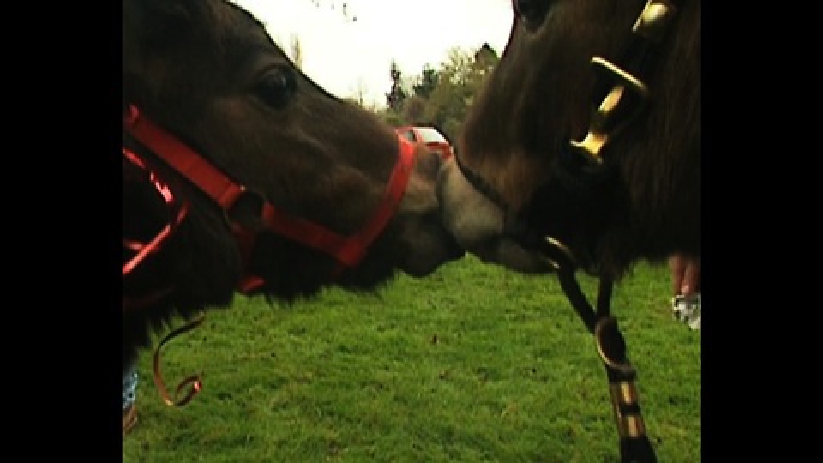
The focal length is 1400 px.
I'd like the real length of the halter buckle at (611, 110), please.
about 0.08 m
